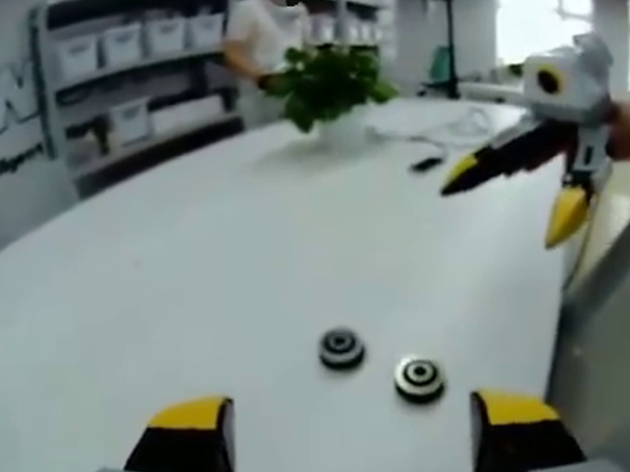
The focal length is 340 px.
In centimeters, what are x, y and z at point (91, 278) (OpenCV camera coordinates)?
(-38.6, 6.9, 48.9)

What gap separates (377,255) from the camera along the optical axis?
17.77 inches

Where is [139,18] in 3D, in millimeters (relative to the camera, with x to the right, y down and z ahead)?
(-1409, -1680, 1982)

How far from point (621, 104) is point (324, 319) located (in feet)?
1.244

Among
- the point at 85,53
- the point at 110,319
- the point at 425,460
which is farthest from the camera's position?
the point at 85,53

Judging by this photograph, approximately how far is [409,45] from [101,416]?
533.6 cm

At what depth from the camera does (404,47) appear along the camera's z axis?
4.409m

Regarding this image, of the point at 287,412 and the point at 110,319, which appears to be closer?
the point at 287,412

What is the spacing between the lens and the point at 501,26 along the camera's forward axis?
12.045 ft

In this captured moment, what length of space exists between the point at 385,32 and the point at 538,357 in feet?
15.466

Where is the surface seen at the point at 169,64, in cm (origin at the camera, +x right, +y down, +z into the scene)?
(-121.5, -139.3, 234.6)

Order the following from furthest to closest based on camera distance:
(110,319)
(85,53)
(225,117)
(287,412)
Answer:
(225,117)
(85,53)
(110,319)
(287,412)

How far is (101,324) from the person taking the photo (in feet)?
1.253

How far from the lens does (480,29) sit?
152.80 inches

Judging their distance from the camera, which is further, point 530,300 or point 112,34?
point 112,34

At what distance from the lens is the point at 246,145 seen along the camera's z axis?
1.151 meters

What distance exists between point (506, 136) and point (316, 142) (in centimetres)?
84.3

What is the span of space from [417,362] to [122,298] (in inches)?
15.83

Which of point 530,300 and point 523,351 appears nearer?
point 523,351

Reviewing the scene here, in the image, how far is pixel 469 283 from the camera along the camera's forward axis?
374mm

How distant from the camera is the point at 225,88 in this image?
2820 millimetres

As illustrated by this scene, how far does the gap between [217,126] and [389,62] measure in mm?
2693

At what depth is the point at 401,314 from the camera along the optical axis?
1.137 ft
